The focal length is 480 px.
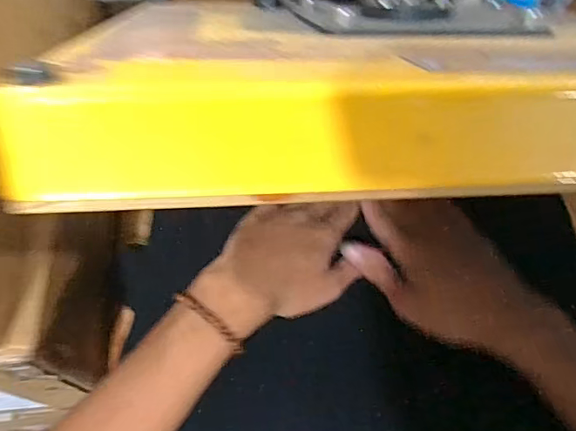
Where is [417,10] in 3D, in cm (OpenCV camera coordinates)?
(8.5, -13.5, 31.4)

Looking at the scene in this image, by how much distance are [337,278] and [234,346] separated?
101 mm

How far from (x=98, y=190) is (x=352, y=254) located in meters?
0.268

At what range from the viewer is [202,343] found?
0.313 meters

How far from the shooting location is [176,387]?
0.301 meters

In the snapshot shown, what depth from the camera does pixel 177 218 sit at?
499 millimetres

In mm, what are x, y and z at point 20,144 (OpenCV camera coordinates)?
(-78, -21, 139)

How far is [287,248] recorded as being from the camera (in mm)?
370

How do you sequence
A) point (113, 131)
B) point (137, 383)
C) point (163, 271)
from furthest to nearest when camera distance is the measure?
point (163, 271) > point (137, 383) > point (113, 131)

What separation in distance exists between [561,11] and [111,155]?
595 mm

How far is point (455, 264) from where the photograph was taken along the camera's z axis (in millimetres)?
424

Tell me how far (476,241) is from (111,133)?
34.2 centimetres

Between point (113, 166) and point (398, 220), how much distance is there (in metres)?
0.314

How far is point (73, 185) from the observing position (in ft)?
0.491

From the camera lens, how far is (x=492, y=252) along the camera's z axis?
0.404m

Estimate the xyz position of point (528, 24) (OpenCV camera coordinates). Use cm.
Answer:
(13.8, -11.0, 27.5)

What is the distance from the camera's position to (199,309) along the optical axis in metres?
0.327

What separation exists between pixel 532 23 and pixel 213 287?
257 millimetres

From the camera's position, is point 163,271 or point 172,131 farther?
point 163,271

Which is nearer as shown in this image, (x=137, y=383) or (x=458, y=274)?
(x=137, y=383)

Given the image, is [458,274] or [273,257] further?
[458,274]

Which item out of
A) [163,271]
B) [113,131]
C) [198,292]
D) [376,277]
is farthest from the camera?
[163,271]

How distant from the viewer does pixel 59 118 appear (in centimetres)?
14.1
